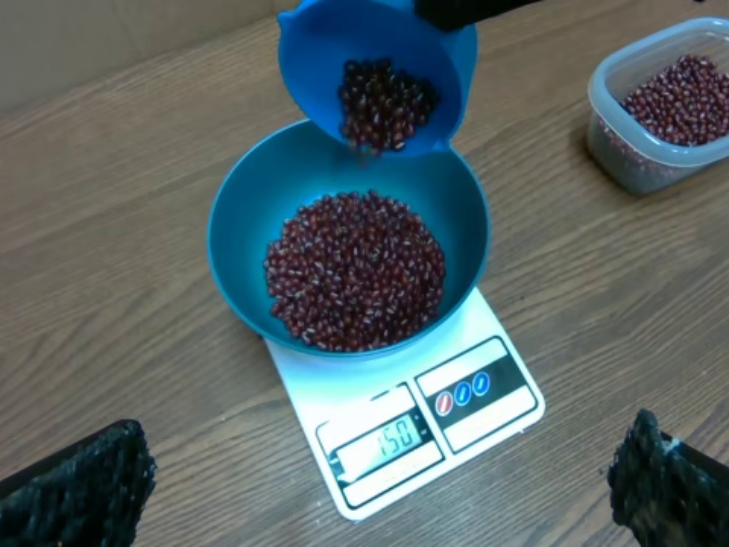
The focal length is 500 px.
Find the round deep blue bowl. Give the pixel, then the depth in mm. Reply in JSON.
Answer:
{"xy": [233, 228], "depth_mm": 320}

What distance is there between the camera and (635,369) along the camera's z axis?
0.35 metres

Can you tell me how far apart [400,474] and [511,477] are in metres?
0.07

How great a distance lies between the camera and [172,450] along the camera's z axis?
342mm

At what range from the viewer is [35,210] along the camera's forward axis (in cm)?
44.0

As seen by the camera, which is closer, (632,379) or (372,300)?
(372,300)

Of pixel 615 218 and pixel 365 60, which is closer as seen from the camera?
pixel 365 60

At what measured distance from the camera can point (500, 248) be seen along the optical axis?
15.67 inches

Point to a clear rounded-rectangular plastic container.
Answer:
(615, 149)

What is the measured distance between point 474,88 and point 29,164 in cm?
42.1

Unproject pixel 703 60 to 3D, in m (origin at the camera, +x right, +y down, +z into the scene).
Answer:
(0.302, -0.190, 0.419)

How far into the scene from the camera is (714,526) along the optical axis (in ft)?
0.22

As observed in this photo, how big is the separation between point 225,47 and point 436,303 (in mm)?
374

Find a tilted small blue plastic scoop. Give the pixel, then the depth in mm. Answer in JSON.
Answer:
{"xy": [318, 64], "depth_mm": 231}

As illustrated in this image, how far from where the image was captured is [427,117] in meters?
0.23

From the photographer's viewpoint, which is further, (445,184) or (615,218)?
(615,218)

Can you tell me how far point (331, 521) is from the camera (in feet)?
1.04

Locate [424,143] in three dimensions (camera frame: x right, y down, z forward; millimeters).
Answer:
(30, -63, 240)

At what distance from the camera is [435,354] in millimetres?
339

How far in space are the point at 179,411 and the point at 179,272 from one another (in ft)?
0.36
